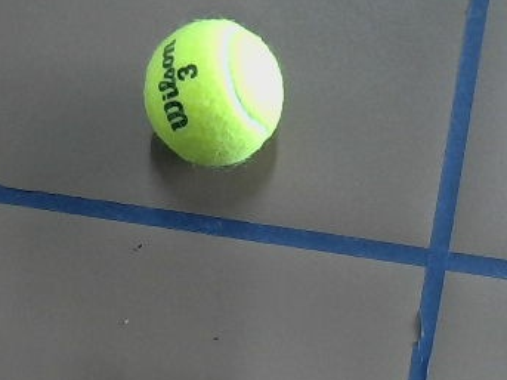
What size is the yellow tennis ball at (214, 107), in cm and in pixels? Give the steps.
True size ≈ 6.6 cm
Opposite edges: (214, 19), (214, 166)
Size in the image = 166 - 19 = 147 px
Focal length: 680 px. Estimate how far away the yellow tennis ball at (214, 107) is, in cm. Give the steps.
Depth = focal length · true size / size in the image = 680 · 6.6 / 147 = 30.5 cm
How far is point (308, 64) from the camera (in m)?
0.366
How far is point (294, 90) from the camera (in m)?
0.366
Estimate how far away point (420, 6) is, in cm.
36.2
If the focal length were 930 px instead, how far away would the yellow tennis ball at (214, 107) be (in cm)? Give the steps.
Depth = focal length · true size / size in the image = 930 · 6.6 / 147 = 41.8 cm
